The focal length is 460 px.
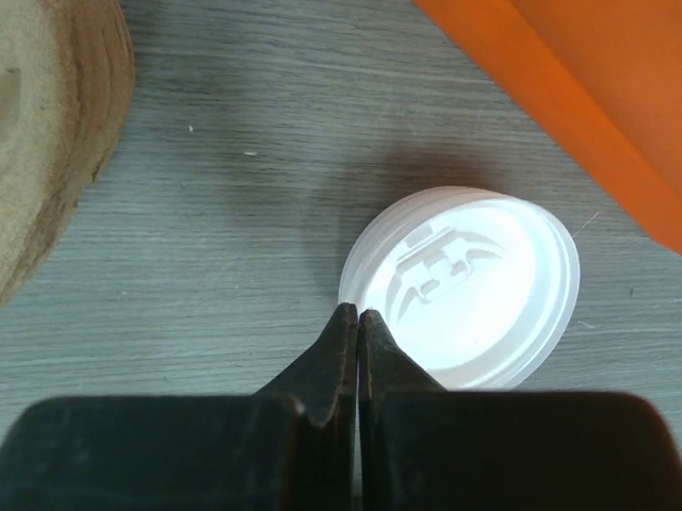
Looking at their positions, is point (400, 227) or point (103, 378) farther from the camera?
point (103, 378)

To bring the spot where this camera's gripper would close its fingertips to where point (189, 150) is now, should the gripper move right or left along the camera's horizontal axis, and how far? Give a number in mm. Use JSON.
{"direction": "left", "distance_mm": 60}

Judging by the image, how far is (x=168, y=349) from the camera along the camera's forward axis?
19.9cm

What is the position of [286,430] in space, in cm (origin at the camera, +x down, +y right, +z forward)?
(1.4, -0.4, 3.6)

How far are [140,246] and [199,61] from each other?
72 millimetres

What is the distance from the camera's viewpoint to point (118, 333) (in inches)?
7.58

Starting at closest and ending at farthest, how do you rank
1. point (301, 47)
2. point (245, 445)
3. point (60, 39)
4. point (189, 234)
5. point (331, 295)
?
point (245, 445), point (60, 39), point (301, 47), point (189, 234), point (331, 295)

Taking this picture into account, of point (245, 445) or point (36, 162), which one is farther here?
point (36, 162)

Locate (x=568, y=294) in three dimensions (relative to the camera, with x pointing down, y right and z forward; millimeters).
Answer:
(16, 94, 183)

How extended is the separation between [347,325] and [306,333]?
0.09 m

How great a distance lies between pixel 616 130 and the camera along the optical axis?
13.2cm

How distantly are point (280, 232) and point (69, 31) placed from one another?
0.11 metres

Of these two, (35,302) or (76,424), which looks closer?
(76,424)

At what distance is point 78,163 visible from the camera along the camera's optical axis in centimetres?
10.0

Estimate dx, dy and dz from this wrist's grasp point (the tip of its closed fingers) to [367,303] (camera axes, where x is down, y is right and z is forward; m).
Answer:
(-0.002, 0.004, 0.025)

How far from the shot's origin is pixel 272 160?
0.17 m

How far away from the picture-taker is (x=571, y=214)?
207 millimetres

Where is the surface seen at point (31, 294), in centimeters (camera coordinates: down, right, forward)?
(1.5, -11.7, 17.9)

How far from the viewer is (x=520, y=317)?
0.19 m

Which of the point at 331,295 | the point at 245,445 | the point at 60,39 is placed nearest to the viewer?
the point at 245,445

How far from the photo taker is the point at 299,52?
0.16 m

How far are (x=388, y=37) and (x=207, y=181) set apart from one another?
0.08 m

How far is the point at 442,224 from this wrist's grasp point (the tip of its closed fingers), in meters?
0.05

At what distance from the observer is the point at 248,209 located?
0.18m

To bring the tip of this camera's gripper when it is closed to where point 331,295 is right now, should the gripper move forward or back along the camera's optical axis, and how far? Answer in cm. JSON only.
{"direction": "forward", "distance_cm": 5.3}

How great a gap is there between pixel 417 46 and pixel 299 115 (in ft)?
0.16

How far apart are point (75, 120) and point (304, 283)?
12.1 centimetres
